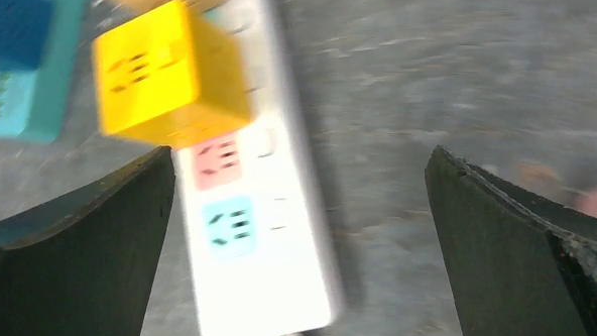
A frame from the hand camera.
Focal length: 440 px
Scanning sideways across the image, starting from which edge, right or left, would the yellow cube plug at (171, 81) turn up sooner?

left

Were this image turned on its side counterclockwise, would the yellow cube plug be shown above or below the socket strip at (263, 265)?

below

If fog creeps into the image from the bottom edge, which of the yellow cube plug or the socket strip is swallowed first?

the socket strip

